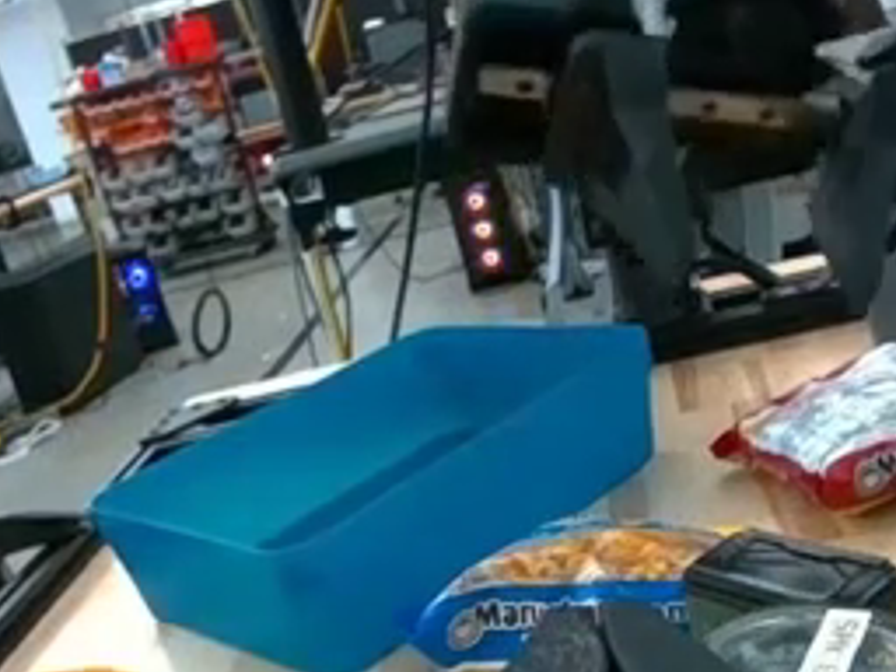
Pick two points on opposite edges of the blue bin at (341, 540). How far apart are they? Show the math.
Actual span ≈ 27.4 cm
Opposite edges: (158, 617), (647, 372)
Apparent span = √((647 − 158)² + (617 − 372)²) = 547 px
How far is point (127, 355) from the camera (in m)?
4.60
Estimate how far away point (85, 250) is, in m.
4.49
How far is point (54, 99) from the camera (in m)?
4.81
